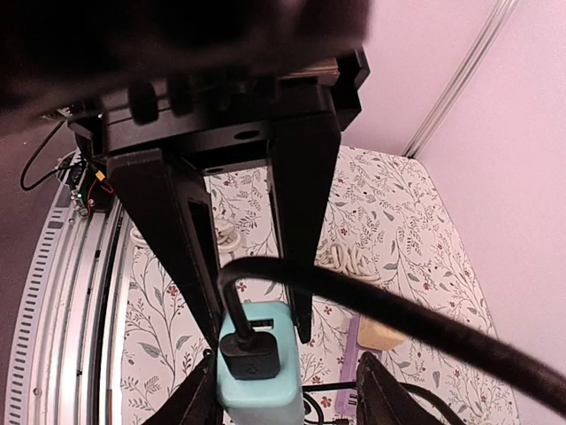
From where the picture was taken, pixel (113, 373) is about 314mm away.
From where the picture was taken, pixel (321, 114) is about 79mm away.
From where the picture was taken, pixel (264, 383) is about 77mm away.
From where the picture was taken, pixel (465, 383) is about 422mm away.
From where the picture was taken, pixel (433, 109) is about 731mm away.
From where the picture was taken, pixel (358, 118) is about 746mm away.
